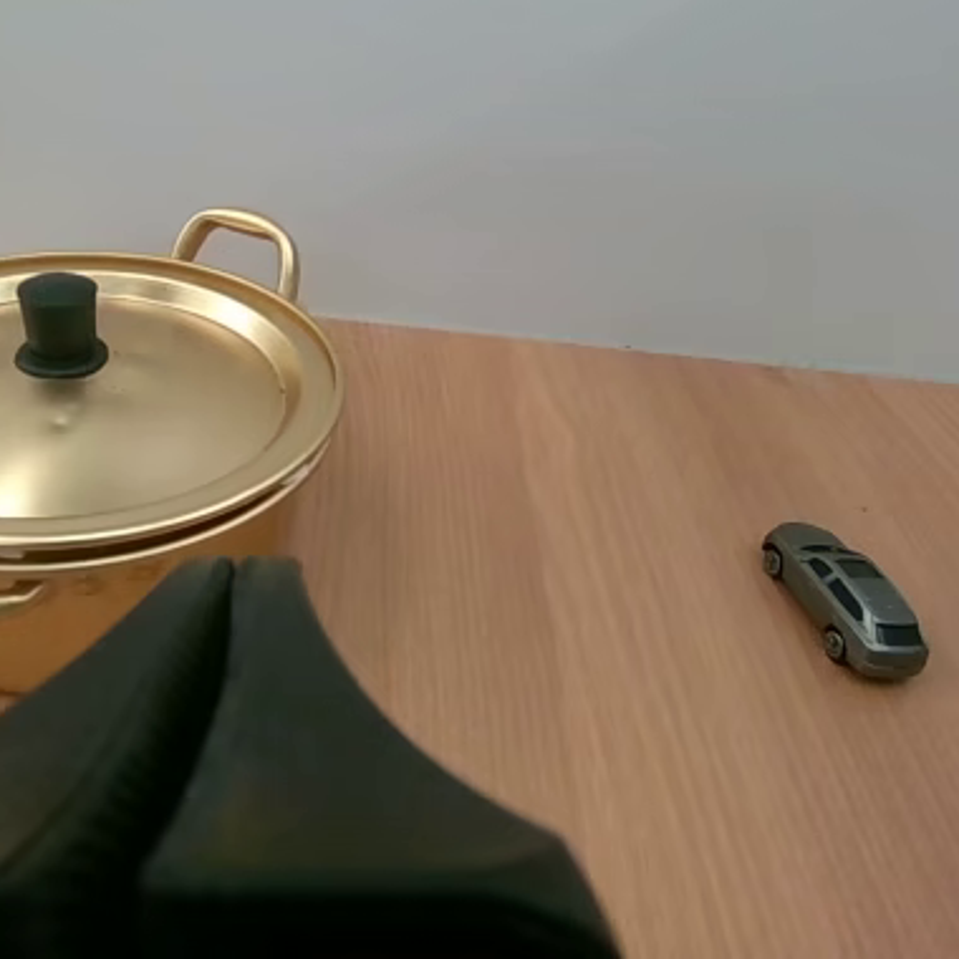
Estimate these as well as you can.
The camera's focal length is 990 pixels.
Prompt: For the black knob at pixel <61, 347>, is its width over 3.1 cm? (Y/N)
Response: N

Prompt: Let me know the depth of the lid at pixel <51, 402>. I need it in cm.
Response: 27.4 cm

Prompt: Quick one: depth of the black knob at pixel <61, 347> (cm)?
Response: 28.2 cm

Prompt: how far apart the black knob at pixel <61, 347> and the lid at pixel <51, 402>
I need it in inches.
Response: 0.7 in

